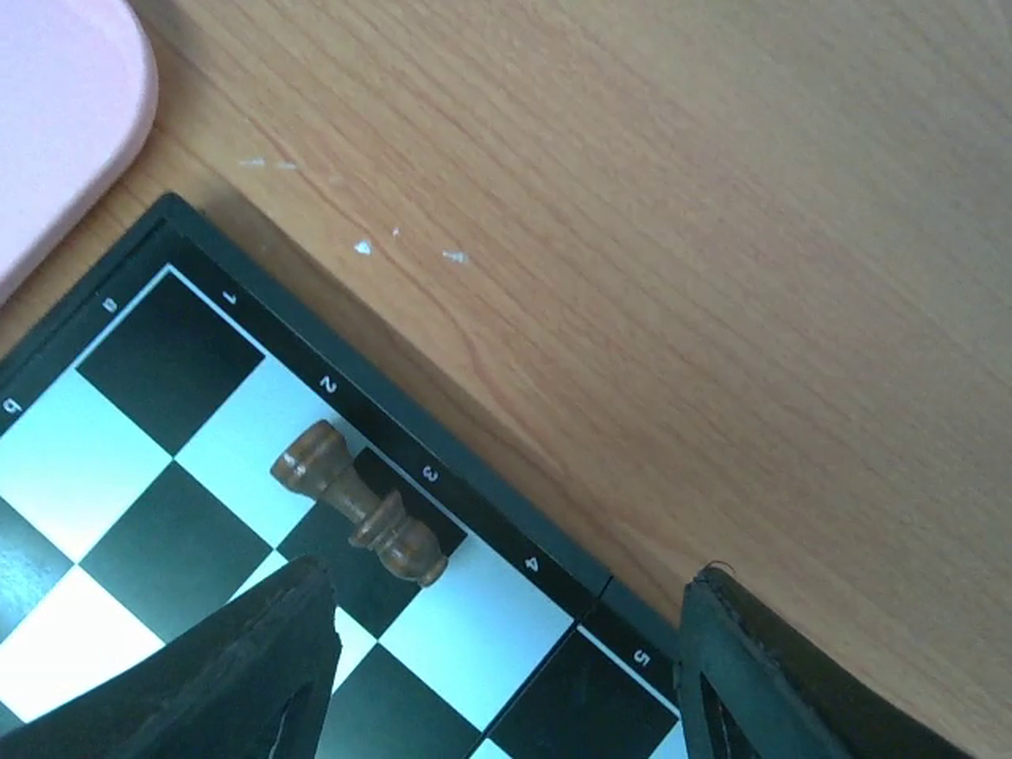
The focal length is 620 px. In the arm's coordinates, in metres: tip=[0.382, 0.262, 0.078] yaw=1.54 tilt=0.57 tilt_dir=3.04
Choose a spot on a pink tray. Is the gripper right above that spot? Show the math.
Pink tray: pixel (79, 79)
Going straight down, the gripper lands at: (505, 548)
Gap right in the image ≈ -0.113 m
Gap up in the image ≈ 0.120 m
Image right, in the arm's axes = (cos(yaw), sin(yaw)) = (cos(1.54), sin(1.54)) = (0.031, 1.000)
Image up, in the arm's axes = (-sin(yaw), cos(yaw)) = (-1.000, 0.031)
Move = gap right · image right + gap up · image up = -0.113 · (0.031, 1.000) + 0.120 · (-1.000, 0.031) = (-0.124, -0.109) m
Goal = tip + move = (0.382, 0.262) + (-0.124, -0.109) = (0.258, 0.153) m
Distance to move = √((-0.124)² + (-0.109)²) = 0.165 m
Lined up (within 0.02 m)? 0.165 ≥ 0.02, so no
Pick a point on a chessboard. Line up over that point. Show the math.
Chessboard: pixel (155, 396)
Going straight down, the gripper lands at: (505, 548)
Gap right in the image ≈ -0.082 m
Gap up in the image ≈ 0.035 m
Image right, in the arm's axes = (cos(yaw), sin(yaw)) = (cos(1.54), sin(1.54)) = (0.031, 1.000)
Image up, in the arm's axes = (-sin(yaw), cos(yaw)) = (-1.000, 0.031)
Move = gap right · image right + gap up · image up = -0.082 · (0.031, 1.000) + 0.035 · (-1.000, 0.031) = (-0.038, -0.081) m
Goal = tip + move = (0.382, 0.262) + (-0.038, -0.081) = (0.344, 0.181) m
Distance to move = √((-0.038)² + (-0.081)²) = 0.089 m
Already lined up (within 0.02 m)? 0.089 ≥ 0.02, so no
